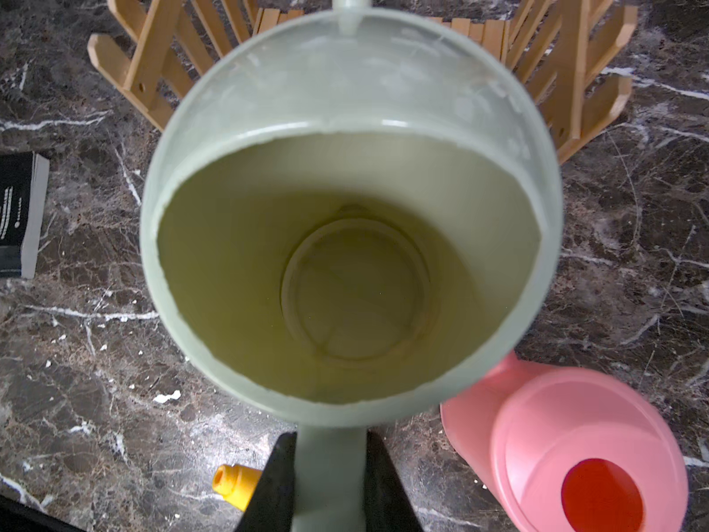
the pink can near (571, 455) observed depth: 171 millimeters
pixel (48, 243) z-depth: 329 millimeters
